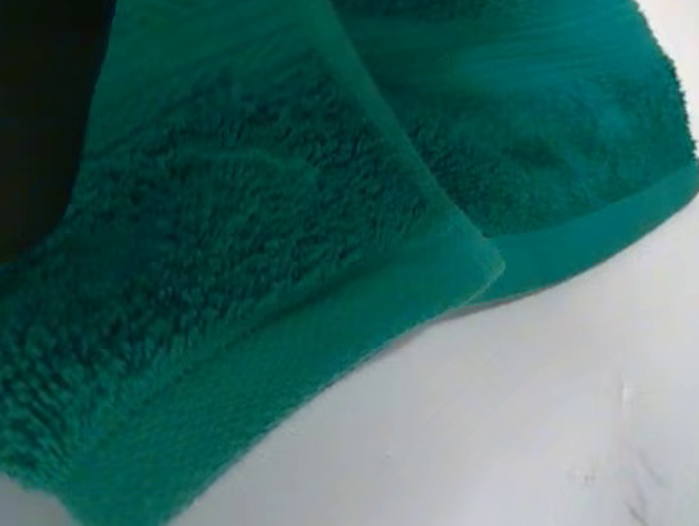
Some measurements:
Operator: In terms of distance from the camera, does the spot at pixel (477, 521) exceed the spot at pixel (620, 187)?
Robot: no
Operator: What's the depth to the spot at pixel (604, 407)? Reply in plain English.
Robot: Looks like 21.8 cm.
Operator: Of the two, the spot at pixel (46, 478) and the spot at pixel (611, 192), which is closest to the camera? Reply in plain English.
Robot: I'd say the spot at pixel (46, 478).
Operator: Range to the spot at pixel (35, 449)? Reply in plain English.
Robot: Somewhere near 12.5 cm.
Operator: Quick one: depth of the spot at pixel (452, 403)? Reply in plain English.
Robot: 18.3 cm from the camera.
